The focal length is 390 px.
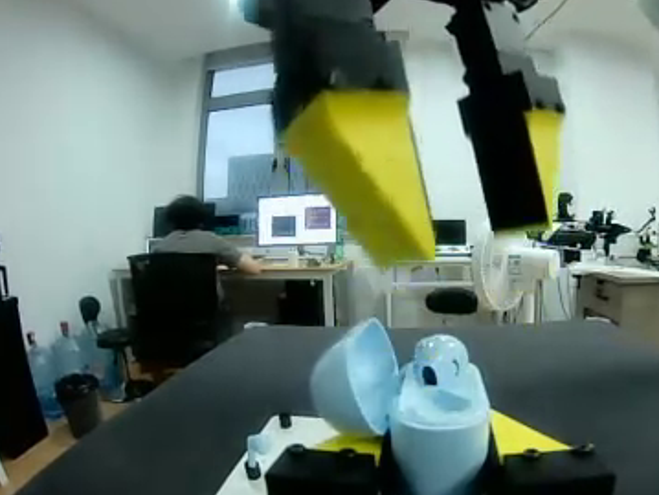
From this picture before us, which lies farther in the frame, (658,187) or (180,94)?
(180,94)

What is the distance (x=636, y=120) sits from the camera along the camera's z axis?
212.4cm

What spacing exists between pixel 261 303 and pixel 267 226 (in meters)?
0.526

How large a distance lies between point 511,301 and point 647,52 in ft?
9.079

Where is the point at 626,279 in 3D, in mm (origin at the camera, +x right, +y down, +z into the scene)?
(1084, 111, 1115)

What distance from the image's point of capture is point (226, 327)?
1858 mm

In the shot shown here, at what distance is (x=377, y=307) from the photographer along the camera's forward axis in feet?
8.752

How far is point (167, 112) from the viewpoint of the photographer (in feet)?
9.844

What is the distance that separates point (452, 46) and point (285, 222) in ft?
6.082

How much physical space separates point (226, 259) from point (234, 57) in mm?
2158

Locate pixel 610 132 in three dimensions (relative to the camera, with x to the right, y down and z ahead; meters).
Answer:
(1.989, -0.903, 2.196)

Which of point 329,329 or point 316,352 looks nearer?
point 316,352

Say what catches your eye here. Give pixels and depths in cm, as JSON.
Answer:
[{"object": "earbud case", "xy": [437, 446], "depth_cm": 8.1}]

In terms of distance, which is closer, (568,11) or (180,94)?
(568,11)

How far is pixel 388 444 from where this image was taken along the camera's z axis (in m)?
0.094

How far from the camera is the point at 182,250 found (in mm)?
1746

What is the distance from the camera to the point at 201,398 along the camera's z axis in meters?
0.395

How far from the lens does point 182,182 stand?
10.579 feet
